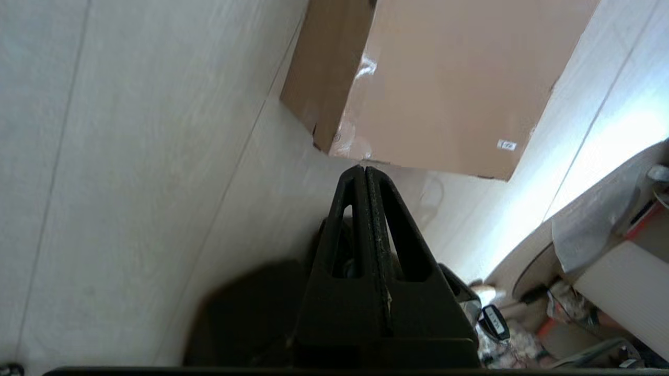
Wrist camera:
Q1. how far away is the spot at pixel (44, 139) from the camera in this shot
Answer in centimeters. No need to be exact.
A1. 36 cm

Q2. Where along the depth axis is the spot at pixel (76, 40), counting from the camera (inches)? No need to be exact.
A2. 13 in

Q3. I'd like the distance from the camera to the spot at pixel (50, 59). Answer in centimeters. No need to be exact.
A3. 33 cm

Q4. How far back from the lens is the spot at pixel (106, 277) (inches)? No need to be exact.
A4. 19 in

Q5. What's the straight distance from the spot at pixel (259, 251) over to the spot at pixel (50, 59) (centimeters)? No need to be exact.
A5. 36 cm

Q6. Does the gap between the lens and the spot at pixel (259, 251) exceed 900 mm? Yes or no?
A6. No

